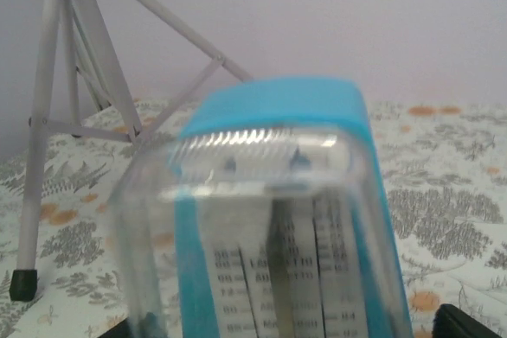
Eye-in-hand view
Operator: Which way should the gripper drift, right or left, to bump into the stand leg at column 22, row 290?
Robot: left
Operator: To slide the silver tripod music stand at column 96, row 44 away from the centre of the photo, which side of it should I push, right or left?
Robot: right
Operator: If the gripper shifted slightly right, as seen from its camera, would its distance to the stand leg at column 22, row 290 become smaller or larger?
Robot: larger
